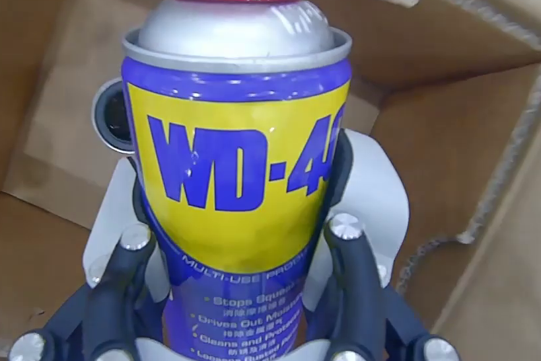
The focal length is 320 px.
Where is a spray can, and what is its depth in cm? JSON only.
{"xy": [236, 74], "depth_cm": 6.3}
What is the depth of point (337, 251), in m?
0.076
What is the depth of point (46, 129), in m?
0.276
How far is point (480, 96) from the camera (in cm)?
14.8
